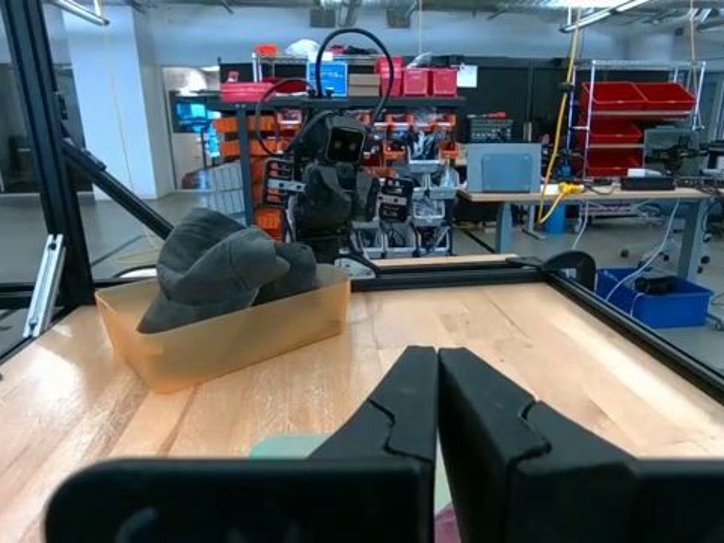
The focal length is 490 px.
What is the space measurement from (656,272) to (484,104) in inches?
81.06

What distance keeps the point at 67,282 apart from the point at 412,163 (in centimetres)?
178.0

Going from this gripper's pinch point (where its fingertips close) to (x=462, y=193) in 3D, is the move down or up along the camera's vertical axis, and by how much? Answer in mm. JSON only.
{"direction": "up", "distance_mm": 390}

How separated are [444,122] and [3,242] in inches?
137.10

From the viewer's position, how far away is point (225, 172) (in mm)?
2817

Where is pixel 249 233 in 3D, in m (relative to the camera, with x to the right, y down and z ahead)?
(-0.116, -0.040, 0.511)

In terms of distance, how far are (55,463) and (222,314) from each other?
190 millimetres

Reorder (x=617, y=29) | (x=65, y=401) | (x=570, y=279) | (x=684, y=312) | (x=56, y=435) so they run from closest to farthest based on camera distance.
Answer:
(x=56, y=435) → (x=65, y=401) → (x=570, y=279) → (x=684, y=312) → (x=617, y=29)

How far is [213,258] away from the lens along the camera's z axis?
50.0cm

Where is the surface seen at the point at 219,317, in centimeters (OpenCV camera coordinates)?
(-14.0, 4.5, 48.6)

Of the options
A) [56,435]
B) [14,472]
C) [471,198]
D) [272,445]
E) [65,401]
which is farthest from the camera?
[471,198]

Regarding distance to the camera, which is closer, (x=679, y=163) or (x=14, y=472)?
(x=14, y=472)

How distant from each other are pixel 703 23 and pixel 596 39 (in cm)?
100.3

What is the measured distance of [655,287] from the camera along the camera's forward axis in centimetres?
267.2

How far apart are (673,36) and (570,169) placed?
256.3 cm

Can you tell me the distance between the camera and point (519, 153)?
89.06 inches

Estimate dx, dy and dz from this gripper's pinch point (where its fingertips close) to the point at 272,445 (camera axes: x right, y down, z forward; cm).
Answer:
(-6.9, 8.4, 18.3)

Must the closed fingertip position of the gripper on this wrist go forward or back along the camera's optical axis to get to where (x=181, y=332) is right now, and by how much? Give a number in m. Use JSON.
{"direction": "forward", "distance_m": 0.358}

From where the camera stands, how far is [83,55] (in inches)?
191.88

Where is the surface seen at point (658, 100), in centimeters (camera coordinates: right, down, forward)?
(239.8, -138.6, 380.4)

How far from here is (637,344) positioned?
1.789 ft

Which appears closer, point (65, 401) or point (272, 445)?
point (272, 445)

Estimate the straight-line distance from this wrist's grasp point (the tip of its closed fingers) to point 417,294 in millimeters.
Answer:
628

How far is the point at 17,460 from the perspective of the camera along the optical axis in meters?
0.388

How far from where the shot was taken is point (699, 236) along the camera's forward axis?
9.117ft

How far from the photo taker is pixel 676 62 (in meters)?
4.518

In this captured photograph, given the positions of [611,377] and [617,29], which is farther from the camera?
[617,29]
